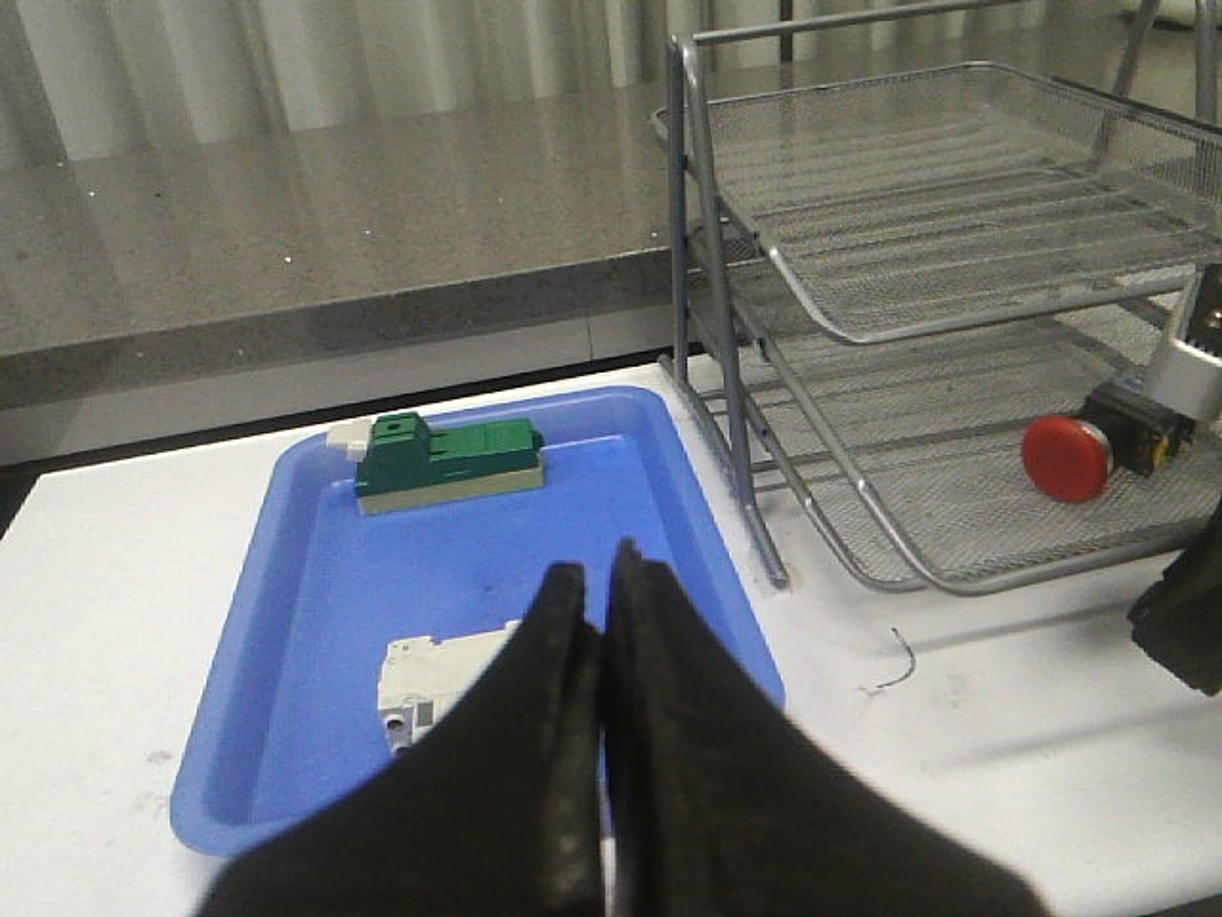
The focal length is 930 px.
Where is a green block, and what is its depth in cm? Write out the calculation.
Position in the image: (413, 467)
Opposite edges: (360, 466), (541, 439)
Apparent span = √((541 - 360)² + (466 - 439)²) = 183 px
Real span ≈ 11.4 cm
Distance = focal length × real span / apparent span = 930 × 11.4 / 183 = 57.9 cm
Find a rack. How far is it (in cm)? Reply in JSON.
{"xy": [923, 256], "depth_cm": 48.2}
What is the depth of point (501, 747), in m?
0.077
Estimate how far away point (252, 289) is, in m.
0.717
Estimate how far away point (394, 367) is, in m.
0.715
